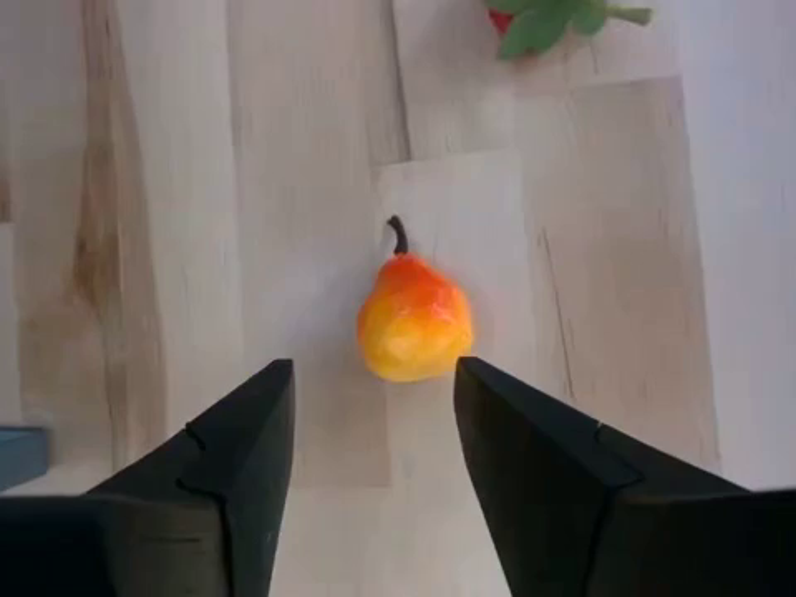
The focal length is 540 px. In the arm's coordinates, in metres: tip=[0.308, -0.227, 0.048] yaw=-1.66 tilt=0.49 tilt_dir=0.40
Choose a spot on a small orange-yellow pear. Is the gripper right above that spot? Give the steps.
Small orange-yellow pear: pixel (413, 320)
Where the gripper would land: (407, 377)
Offset right in the image ~ 0.002 m
Offset up in the image ~ 0.015 m
Image right, in the arm's axes = (cos(yaw), sin(yaw)) = (cos(-1.66), sin(-1.66)) = (-0.089, -0.996)
Image up, in the arm's axes = (-sin(yaw), cos(yaw)) = (0.996, -0.089)
Move = offset right * image right + offset up * image up = 0.002 * (-0.089, -0.996) + 0.015 * (0.996, -0.089) = (0.015, -0.003) m
Goal = tip + move = (0.308, -0.227) + (0.015, -0.003) = (0.323, -0.230) m
Distance to move = sqrt(0.015**2 + (-0.003)**2) = 0.015 m
Lined up (within 0.02 m)? 0.015 < 0.02, so yes
